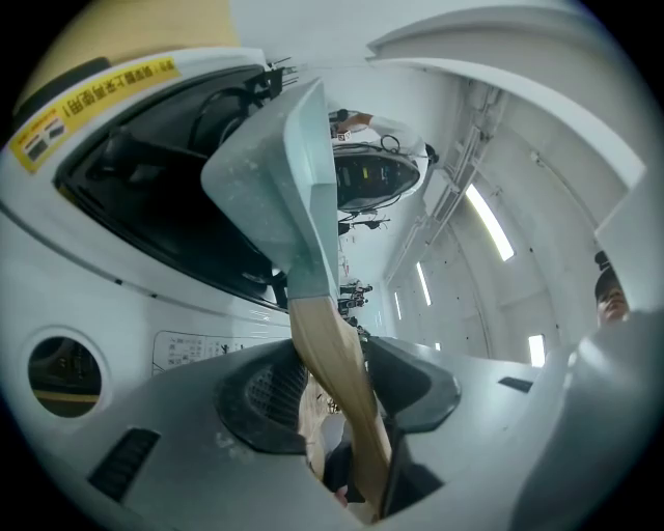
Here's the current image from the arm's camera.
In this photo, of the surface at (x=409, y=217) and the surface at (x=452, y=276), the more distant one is the surface at (x=409, y=217).
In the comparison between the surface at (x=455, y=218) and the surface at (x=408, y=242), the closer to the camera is the surface at (x=455, y=218).
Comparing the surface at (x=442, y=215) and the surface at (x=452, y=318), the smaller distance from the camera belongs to the surface at (x=442, y=215).
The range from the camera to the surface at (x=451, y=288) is 12 feet.
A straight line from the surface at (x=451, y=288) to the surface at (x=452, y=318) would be 3 feet long.
